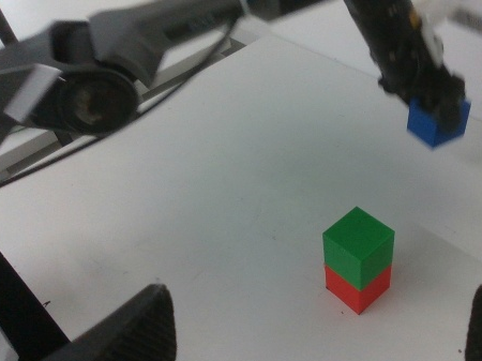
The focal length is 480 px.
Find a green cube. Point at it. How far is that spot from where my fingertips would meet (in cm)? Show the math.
Where the fingertips would meet: pixel (317, 325), depth ≈ 11.9 cm
Green cube: pixel (357, 239), depth ≈ 45.4 cm
Ahead = object depth − fingertip depth = 45.4 − 11.9 = 33.5 cm
Right of the fingertips ≈ 5.8 cm
Down from the fingertips ≈ 0.9 cm
Distance = √(ahead² + right² + down²) = √(33.5² + 5.8² + 0.9²) = 34.0 cm
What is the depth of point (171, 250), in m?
0.589
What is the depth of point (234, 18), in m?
0.394
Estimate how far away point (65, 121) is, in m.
0.359
